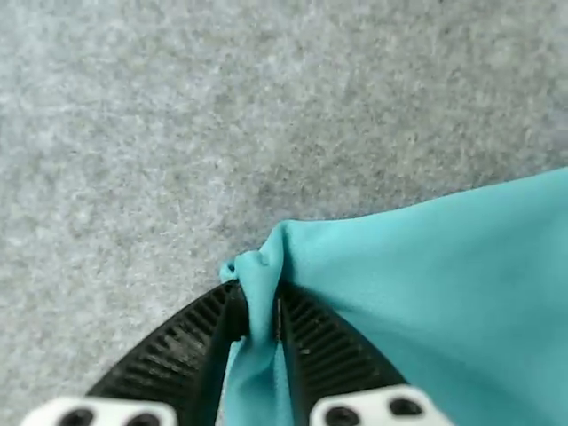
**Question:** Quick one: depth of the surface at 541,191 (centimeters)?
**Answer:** 10.7 cm

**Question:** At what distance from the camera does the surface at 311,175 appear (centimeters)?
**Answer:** 11.4 cm

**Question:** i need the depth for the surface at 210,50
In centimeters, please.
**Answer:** 10.9 cm

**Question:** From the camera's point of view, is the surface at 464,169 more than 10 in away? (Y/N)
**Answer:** N

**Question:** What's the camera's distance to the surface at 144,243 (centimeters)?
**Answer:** 12.1 cm

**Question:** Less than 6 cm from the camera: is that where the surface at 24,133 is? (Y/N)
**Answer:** N

